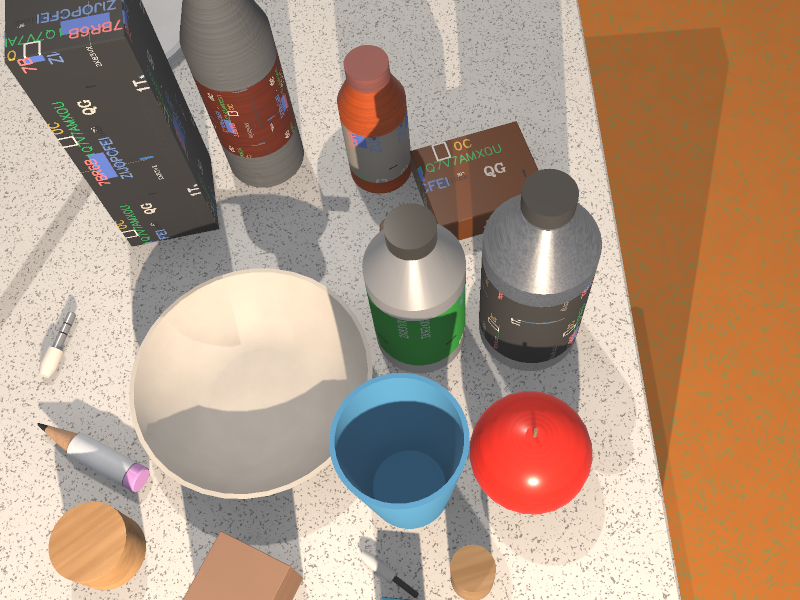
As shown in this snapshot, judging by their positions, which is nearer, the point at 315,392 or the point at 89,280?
the point at 315,392

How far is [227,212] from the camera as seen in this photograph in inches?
26.44

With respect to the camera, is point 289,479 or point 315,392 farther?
point 315,392

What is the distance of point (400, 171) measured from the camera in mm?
655

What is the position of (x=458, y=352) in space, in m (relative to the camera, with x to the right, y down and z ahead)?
(0.041, 0.037, 0.607)

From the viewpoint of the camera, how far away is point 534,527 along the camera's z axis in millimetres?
553

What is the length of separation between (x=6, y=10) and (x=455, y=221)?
0.312 metres

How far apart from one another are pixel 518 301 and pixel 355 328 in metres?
0.125

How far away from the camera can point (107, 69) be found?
19.57 inches

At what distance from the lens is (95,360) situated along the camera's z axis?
623 millimetres

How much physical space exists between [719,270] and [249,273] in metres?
1.278

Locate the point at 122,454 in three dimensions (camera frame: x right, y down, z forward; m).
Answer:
(-0.185, 0.103, 0.580)

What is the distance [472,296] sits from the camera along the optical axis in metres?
0.627

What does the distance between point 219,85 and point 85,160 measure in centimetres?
9.9

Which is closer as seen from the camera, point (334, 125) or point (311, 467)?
point (311, 467)

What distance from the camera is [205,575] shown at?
506mm

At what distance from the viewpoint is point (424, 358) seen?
1.900ft

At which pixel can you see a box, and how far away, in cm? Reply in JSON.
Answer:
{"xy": [115, 111], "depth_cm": 52.9}

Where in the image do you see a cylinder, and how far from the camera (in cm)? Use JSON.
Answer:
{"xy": [472, 572], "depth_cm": 50.4}
